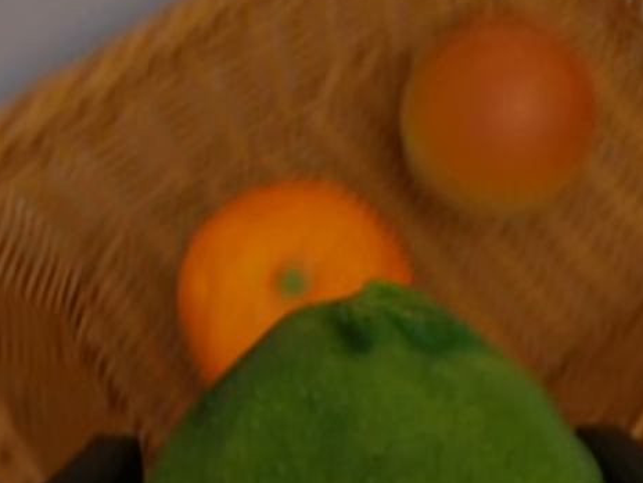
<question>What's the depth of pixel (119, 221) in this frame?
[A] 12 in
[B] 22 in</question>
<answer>A</answer>
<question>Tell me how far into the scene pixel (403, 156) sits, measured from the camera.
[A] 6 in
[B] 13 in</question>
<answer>B</answer>
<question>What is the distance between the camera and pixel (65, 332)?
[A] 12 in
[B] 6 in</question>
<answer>A</answer>
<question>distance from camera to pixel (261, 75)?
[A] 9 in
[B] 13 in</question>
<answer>B</answer>
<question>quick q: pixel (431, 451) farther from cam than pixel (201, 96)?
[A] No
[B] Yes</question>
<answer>A</answer>
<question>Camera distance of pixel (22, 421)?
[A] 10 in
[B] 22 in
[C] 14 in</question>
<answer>A</answer>
